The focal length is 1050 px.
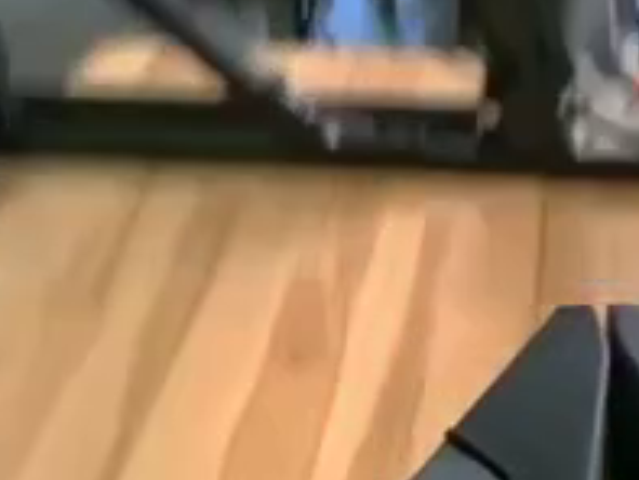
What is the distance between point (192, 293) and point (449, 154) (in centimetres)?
19.1

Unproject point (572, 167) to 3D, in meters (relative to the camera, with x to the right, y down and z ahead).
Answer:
(0.167, -0.048, 0.682)

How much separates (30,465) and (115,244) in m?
0.177

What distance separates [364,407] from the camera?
53.3 centimetres

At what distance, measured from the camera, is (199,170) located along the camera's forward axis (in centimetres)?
73.8

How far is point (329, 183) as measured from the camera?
708 millimetres

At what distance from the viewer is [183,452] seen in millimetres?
523

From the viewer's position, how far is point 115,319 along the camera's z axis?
24.05 inches

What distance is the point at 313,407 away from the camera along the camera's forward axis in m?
0.537

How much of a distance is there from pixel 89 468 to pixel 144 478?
0.089 feet

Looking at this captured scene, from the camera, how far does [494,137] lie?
69.8cm

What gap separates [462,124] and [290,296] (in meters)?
0.191

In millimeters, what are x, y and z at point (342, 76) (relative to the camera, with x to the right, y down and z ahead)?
(20, -124, 809)

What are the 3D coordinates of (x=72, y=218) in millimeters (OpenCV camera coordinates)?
(-148, -14, 701)

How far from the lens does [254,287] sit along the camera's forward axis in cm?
62.4

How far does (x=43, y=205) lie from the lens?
2.345 feet

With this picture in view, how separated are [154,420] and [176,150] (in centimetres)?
24.7

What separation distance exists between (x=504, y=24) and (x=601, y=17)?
1.9cm
